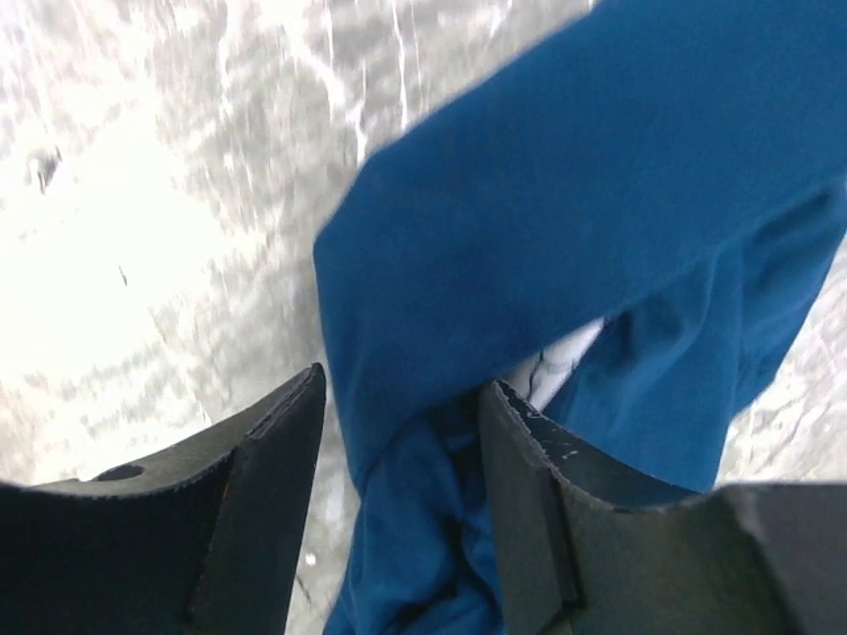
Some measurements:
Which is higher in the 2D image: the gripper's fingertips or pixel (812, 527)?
The gripper's fingertips
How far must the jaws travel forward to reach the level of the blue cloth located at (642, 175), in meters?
About 0.029 meters
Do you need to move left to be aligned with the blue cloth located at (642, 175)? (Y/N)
N
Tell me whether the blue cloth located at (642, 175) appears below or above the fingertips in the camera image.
Above
